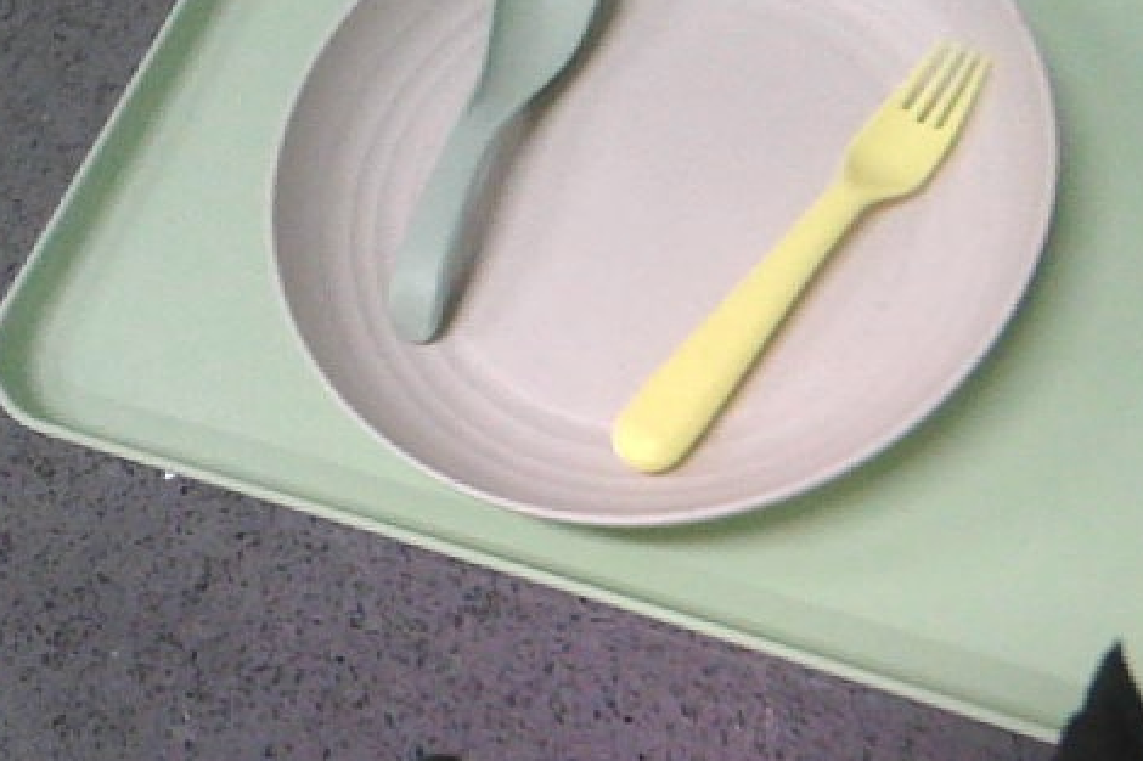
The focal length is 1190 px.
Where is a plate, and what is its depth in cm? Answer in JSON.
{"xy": [728, 79], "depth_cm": 38.3}
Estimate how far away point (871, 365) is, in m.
0.341
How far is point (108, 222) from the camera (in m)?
0.393
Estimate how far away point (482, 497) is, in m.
0.312
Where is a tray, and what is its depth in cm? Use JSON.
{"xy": [1105, 492], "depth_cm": 32.3}
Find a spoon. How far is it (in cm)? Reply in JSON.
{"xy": [548, 18], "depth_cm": 38.4}
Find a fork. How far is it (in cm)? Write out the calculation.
Position in the image: (905, 139)
Endpoints: (630, 463), (979, 54)
Size in the image = sqrt((979 - 630)^2 + (463 - 54)^2) = 538 px
Physical size: about 16.5 cm
Distance from the camera = focal length * physical size / size in the image = 1190 * 16.5 / 538 = 36.5 cm
